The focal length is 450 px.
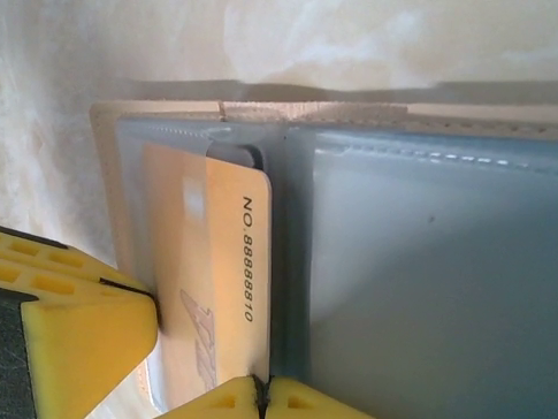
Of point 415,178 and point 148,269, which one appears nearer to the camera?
point 415,178

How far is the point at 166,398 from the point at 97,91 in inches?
4.07

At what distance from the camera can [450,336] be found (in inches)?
2.67

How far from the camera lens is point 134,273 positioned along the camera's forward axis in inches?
5.69

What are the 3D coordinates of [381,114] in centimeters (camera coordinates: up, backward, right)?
(1.6, -7.7, 1.7)

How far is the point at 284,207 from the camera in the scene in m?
0.090

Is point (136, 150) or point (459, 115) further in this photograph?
point (136, 150)

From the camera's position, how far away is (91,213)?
0.567 ft

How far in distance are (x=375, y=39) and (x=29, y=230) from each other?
0.735ft

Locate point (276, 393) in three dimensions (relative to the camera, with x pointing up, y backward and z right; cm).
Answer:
(-3.4, -8.1, 0.0)

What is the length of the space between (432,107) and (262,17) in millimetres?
41

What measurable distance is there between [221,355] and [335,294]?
0.036m

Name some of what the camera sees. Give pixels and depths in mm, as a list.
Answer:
- grey-blue sleeve page (445, 297): 67 mm

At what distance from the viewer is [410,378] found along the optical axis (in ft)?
0.242

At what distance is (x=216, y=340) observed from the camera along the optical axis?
10.3cm

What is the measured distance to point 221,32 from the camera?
0.102 m

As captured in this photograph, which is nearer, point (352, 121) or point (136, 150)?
point (352, 121)

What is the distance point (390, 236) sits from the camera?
72 millimetres
